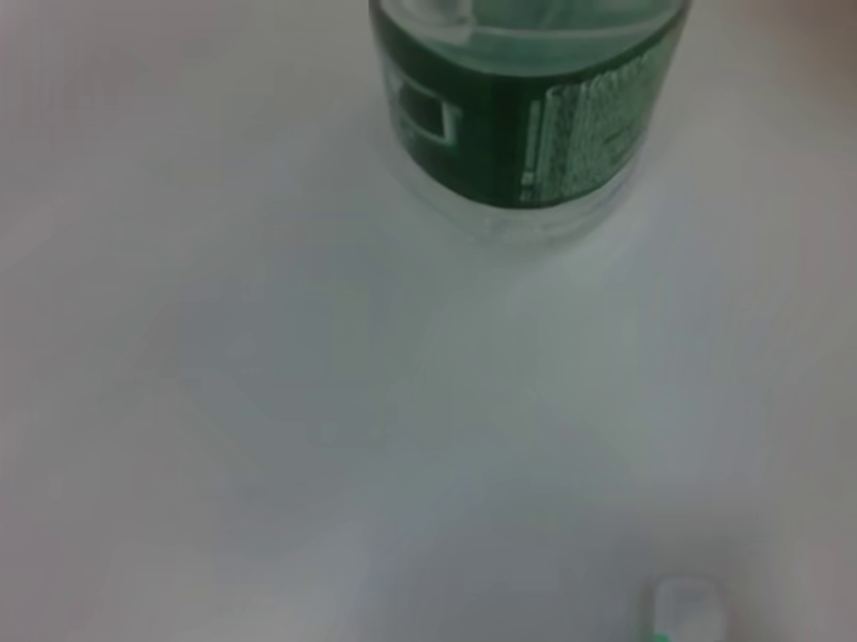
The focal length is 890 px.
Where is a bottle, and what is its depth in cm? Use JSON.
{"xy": [526, 104], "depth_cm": 15.3}
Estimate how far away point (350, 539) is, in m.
0.207
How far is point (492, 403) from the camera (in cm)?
21.4
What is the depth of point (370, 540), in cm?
20.7
